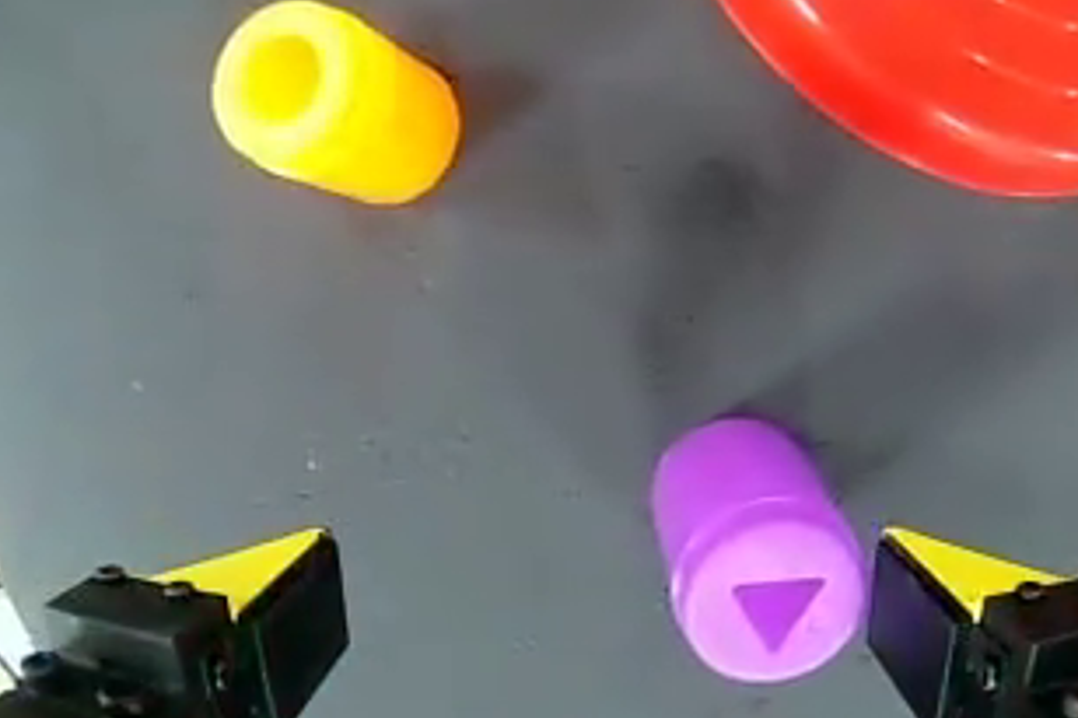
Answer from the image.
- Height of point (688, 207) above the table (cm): 0.0
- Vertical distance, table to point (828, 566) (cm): 5.3
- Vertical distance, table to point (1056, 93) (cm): 2.1
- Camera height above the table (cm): 15.2
